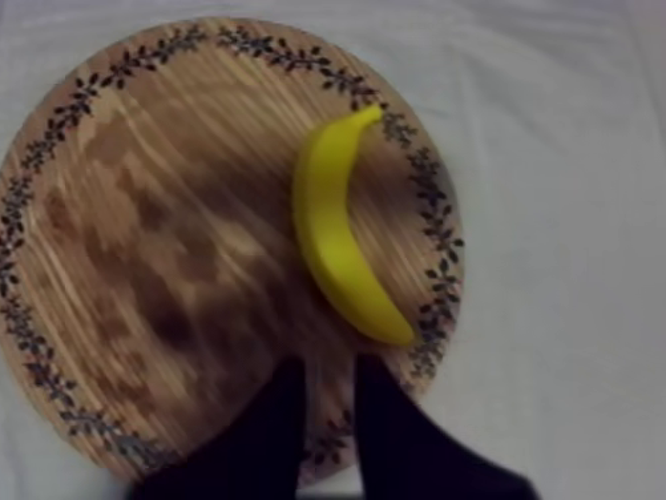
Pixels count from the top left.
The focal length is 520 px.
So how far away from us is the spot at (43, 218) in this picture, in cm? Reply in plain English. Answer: The camera sees the spot at (43, 218) at a depth of 28.2 centimeters.
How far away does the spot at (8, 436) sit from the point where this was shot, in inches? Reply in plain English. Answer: Relative to the camera, the spot at (8, 436) sits at a depth of 10.4 inches.
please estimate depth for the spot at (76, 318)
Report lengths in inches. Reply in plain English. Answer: The estimated depth of the spot at (76, 318) from the camera is 11.1 inches.
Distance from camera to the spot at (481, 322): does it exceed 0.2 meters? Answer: yep
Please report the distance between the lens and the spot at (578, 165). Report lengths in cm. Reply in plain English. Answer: The depth of the spot at (578, 165) is 35.5 centimeters.
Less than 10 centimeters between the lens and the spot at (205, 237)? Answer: nope
